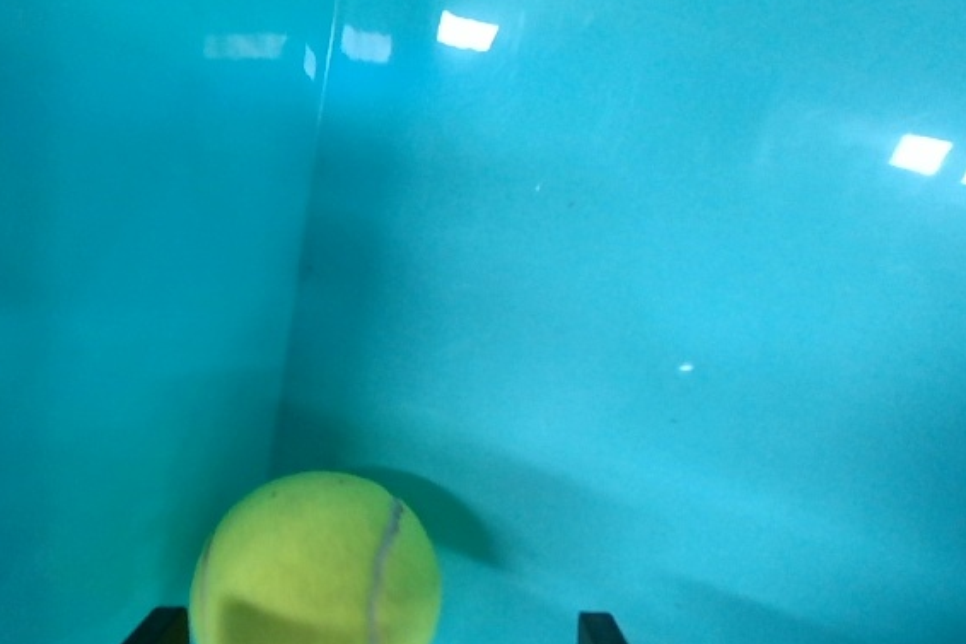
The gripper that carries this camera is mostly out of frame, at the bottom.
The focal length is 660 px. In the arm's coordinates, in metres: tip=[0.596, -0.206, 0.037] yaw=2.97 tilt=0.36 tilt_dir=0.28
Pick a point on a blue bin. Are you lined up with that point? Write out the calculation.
Blue bin: at (593, 262)
Going straight down, the gripper lands at: (389, 625)
Offset right in the picture ≈ 0.042 m
Offset up in the picture ≈ 0.087 m
Picture right, in the arm's axes = (cos(yaw), sin(yaw)) = (cos(2.97), sin(2.97)) = (-0.985, 0.171)
Picture up, in the arm's axes = (-sin(yaw), cos(yaw)) = (-0.171, -0.985)
Move = offset right * picture right + offset up * picture up = 0.042 * (-0.985, 0.171) + 0.087 * (-0.171, -0.985) = (-0.056, -0.079) m
New position = tip + move = (0.596, -0.206) + (-0.056, -0.079) = (0.540, -0.285) m
Distance to move = sqrt((-0.056)^2 + (-0.079)^2) = 0.097 m
Lined up (within 0.02 m)? 0.097 >= 0.02, so no
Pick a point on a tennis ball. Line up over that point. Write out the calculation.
Tennis ball: at (316, 579)
Going straight down, the gripper lands at: (389, 625)
Offset right in the picture ≈ -0.016 m
Offset up in the picture ≈ 0.014 m
Picture right, in the arm's axes = (cos(yaw), sin(yaw)) = (cos(2.97), sin(2.97)) = (-0.985, 0.171)
Picture up, in the arm's axes = (-sin(yaw), cos(yaw)) = (-0.171, -0.985)
Move = offset right * picture right + offset up * picture up = -0.016 * (-0.985, 0.171) + 0.014 * (-0.171, -0.985) = (0.013, -0.017) m
New position = tip + move = (0.596, -0.206) + (0.013, -0.017) = (0.609, -0.223) m
Distance to move = sqrt(0.013^2 + (-0.017)^2) = 0.021 m
Lined up before moving (within 0.02 m)? 0.021 >= 0.02, so no
